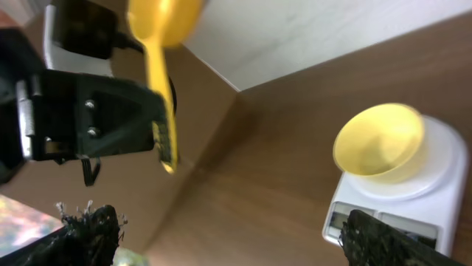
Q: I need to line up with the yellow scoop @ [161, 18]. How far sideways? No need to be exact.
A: Close to 5 cm left.
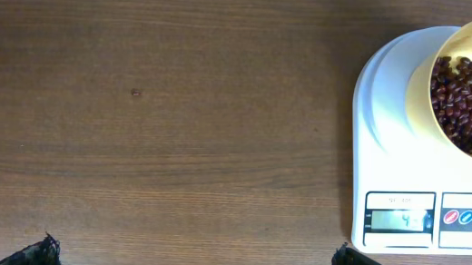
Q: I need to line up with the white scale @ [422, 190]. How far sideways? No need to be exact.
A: Close to 22 cm right.
